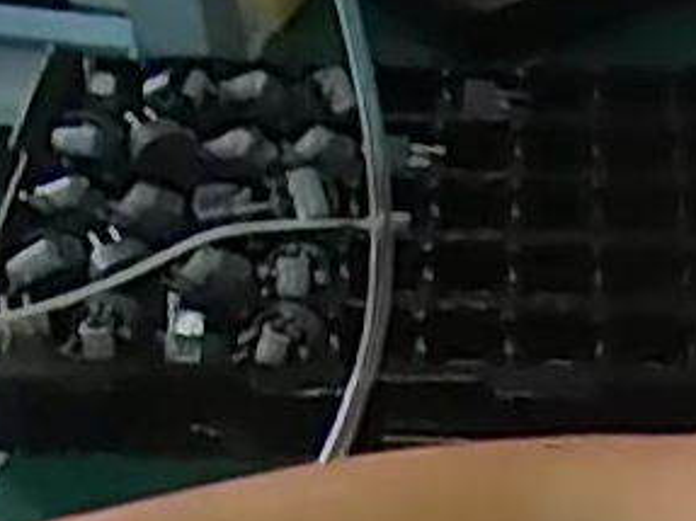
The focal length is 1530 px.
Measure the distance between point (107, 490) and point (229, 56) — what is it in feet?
0.769

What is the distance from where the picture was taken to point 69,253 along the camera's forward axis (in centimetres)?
58.4

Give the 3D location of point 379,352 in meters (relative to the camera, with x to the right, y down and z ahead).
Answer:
(0.011, 0.032, 0.539)

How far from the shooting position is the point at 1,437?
0.556 meters

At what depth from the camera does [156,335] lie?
0.563 meters

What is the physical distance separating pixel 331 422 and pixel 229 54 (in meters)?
0.240

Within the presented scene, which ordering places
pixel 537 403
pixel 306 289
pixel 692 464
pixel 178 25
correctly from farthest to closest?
pixel 178 25 > pixel 306 289 > pixel 537 403 > pixel 692 464

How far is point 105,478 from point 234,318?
0.074 metres

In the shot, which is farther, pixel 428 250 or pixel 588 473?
pixel 428 250

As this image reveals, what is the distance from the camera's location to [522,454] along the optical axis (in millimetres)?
376

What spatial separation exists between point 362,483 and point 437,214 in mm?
231

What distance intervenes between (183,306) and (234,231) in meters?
0.039

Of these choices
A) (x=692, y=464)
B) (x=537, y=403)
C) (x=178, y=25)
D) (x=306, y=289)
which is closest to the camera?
(x=692, y=464)

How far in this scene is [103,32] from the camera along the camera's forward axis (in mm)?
755

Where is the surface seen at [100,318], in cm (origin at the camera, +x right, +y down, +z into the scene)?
(-9.0, 2.1, 55.6)

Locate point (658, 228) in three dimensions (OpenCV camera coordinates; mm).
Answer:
(119, -12, 587)

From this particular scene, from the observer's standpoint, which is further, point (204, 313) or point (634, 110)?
point (634, 110)

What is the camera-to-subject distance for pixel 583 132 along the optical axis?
62.7cm

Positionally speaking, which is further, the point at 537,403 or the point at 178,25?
the point at 178,25

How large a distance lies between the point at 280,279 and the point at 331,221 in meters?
0.031

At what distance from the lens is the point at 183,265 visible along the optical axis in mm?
583

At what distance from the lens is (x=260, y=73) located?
2.193ft

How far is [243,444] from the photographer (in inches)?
21.33
